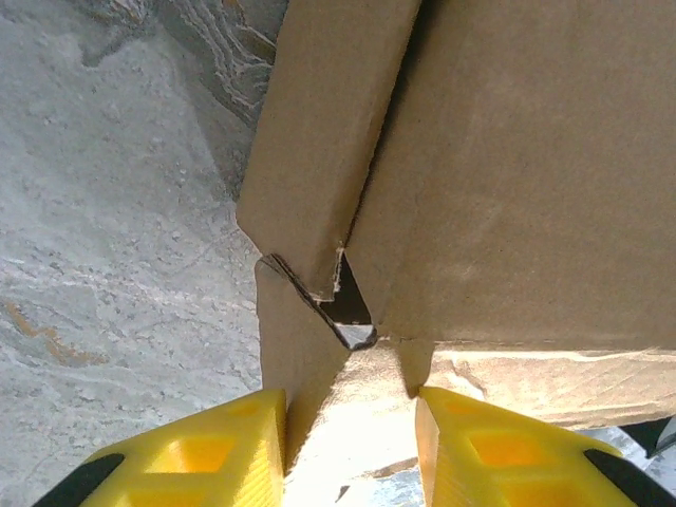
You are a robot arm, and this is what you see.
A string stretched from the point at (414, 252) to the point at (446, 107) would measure 25mm.
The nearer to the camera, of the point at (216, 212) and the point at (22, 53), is the point at (22, 53).
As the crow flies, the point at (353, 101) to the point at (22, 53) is 76mm.
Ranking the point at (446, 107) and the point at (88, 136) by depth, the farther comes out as the point at (88, 136).
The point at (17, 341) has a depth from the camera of 117mm.
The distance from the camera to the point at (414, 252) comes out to 73mm.
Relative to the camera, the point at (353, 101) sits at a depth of 76mm.
